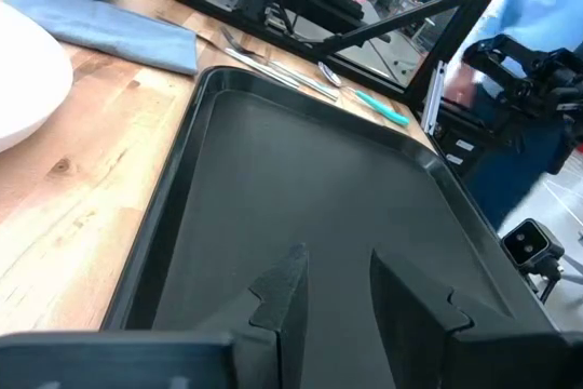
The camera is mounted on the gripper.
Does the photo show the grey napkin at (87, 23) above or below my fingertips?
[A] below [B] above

[B] above

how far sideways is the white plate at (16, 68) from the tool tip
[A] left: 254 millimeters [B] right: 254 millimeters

[A] left: 254 millimeters

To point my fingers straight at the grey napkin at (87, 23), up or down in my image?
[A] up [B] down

[A] up

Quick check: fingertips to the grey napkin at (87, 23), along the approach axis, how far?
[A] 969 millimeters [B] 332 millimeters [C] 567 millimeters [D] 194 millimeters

[B] 332 millimeters

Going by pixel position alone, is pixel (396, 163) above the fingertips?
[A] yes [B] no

[A] yes

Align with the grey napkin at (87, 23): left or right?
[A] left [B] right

[A] left

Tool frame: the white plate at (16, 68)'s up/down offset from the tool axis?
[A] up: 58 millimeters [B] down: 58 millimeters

[A] up: 58 millimeters

